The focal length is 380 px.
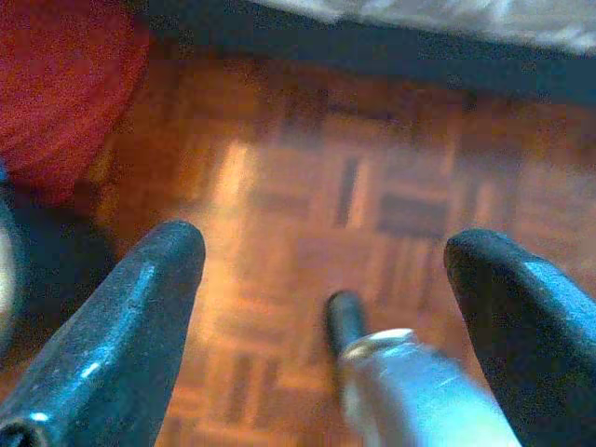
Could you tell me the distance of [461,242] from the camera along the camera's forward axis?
9.6 centimetres

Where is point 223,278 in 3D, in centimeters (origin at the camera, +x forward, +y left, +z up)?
(71.9, 14.3, -10.5)

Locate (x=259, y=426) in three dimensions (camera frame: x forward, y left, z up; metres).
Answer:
(0.687, 0.070, -0.373)

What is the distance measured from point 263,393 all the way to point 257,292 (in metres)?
0.18

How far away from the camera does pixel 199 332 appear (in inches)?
28.07

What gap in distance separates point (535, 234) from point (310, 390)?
1.672 ft

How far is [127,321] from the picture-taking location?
6.0 cm

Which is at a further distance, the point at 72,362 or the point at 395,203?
the point at 395,203

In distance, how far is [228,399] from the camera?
27.43 inches

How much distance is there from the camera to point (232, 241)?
2.382 feet

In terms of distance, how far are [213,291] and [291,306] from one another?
15.3cm

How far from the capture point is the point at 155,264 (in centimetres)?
7.3

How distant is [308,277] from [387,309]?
0.515ft

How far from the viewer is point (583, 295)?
66mm

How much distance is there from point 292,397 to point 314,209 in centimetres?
34.8

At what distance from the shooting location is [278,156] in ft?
2.42

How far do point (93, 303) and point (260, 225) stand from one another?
66.2 cm

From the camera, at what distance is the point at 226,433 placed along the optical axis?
27.31 inches

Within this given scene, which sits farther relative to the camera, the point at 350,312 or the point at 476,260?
the point at 350,312

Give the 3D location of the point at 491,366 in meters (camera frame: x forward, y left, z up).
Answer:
(0.082, -0.042, -0.031)

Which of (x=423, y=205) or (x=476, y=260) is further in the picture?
(x=423, y=205)

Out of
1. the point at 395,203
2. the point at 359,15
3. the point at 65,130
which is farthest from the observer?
the point at 395,203

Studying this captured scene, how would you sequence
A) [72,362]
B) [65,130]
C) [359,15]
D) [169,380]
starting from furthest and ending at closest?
[65,130] → [359,15] → [169,380] → [72,362]
